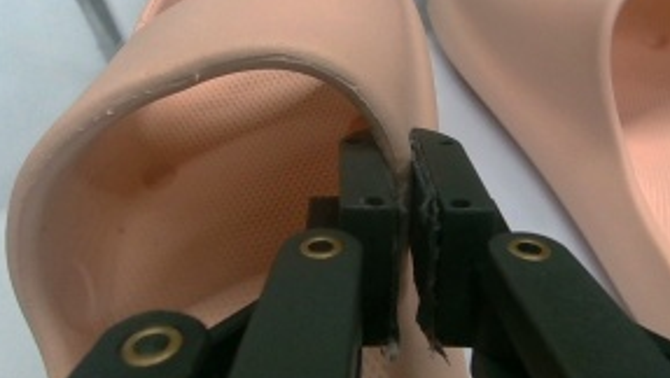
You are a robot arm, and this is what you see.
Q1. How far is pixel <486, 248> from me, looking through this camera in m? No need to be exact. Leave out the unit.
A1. 0.08

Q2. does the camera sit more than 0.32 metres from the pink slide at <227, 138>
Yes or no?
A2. No

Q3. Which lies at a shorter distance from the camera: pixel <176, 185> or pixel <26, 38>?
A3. pixel <176, 185>

